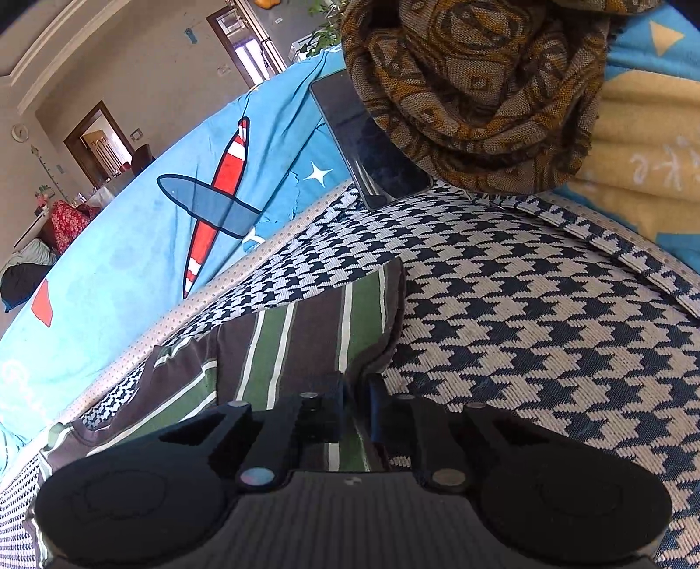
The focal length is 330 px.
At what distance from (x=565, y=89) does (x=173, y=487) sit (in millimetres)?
187

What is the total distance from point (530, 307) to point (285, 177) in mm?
279

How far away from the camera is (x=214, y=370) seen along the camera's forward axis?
9.15 inches

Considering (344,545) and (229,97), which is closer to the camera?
(344,545)

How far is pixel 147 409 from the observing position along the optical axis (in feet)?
0.793

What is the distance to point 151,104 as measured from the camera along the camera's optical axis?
9.618ft

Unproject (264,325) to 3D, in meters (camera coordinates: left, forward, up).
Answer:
(0.068, 0.246, -0.017)

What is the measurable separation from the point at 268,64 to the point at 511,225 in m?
2.550

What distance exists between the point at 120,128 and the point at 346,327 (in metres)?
4.700

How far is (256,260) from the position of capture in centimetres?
33.2

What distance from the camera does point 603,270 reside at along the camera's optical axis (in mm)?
148

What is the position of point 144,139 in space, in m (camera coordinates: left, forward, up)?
(2.687, 3.194, 2.124)

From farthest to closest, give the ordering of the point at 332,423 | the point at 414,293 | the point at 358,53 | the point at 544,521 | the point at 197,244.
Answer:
the point at 197,244
the point at 414,293
the point at 358,53
the point at 332,423
the point at 544,521

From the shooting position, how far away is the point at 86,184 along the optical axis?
290.4cm

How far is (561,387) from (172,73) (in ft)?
14.868

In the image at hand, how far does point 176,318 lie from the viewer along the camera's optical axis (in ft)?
1.085

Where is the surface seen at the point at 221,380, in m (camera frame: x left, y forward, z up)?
(0.097, 0.223, -0.056)

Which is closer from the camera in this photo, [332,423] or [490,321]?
[332,423]

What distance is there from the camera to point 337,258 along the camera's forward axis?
273mm

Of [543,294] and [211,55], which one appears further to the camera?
[211,55]

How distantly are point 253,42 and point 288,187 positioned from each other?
4.265 metres

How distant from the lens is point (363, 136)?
308mm

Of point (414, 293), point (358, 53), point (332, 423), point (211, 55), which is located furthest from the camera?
point (211, 55)
